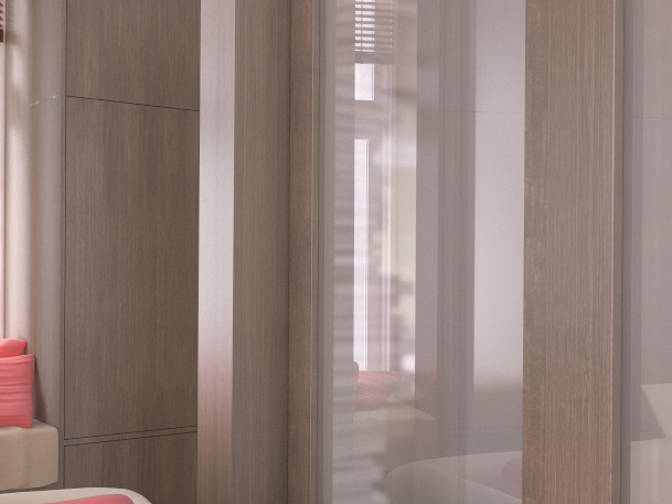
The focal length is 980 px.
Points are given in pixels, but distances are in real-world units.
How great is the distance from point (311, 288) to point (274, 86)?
1.24ft

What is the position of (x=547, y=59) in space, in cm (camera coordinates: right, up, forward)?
(24, 22, 112)

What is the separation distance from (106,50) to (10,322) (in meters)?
1.22

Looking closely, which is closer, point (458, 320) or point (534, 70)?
point (534, 70)

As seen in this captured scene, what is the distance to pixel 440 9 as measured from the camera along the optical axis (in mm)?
1347

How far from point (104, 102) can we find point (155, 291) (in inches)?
30.7

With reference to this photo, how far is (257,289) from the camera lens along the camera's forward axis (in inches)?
69.1

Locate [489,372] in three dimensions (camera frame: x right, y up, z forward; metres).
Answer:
(0.19, -0.15, 1.23)

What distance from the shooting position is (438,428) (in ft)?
4.38

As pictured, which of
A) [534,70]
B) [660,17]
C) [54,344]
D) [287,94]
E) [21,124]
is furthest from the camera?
[21,124]

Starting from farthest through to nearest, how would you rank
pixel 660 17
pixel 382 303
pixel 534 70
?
pixel 382 303 → pixel 534 70 → pixel 660 17

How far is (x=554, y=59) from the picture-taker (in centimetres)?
104

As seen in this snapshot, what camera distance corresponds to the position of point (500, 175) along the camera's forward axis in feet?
3.99

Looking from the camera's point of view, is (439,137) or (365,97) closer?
(439,137)

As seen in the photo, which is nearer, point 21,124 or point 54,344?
point 54,344

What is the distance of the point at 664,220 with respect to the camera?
0.91 metres

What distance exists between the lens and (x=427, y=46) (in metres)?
1.38

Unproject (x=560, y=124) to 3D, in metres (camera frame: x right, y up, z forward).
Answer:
(0.23, 0.13, 1.03)

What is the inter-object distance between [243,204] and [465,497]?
0.70 m

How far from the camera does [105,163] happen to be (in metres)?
3.82

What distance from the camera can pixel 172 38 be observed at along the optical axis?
401 cm

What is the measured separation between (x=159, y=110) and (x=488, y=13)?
289 centimetres

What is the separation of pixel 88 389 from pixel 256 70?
2.33 metres
